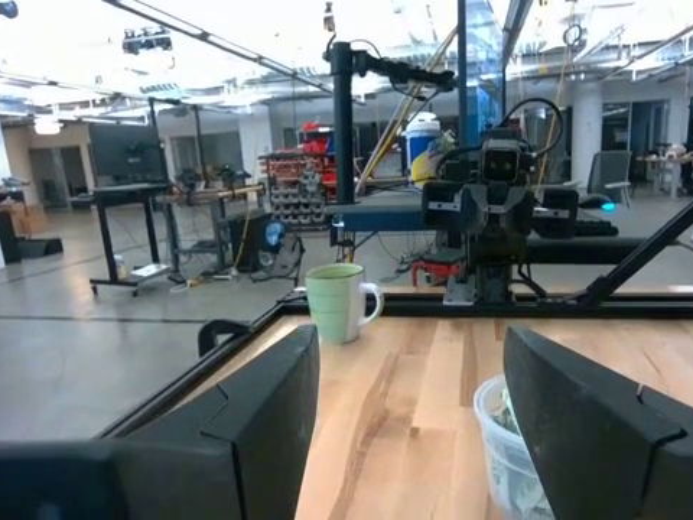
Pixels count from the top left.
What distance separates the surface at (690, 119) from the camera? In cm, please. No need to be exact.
373 centimetres.
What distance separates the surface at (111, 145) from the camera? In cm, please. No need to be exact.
337 centimetres.
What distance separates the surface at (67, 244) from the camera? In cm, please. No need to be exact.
479 centimetres.
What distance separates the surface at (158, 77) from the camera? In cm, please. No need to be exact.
436 centimetres.
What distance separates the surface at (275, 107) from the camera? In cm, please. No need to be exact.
441 centimetres.
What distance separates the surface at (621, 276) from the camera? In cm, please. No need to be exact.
57 centimetres.
